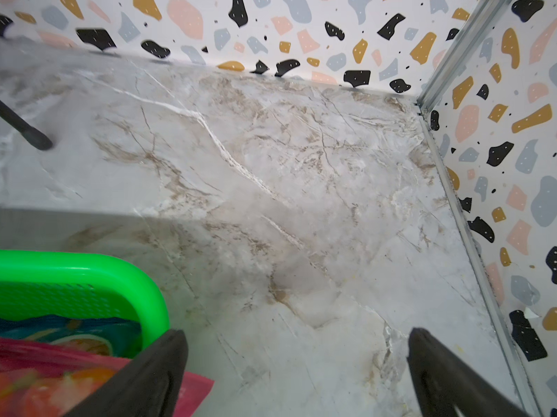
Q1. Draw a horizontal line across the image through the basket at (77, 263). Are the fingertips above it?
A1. no

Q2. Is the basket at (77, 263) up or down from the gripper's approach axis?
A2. down

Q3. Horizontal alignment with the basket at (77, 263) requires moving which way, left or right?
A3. left

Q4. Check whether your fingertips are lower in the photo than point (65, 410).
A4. no

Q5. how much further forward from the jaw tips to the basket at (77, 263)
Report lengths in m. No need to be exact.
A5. 0.07

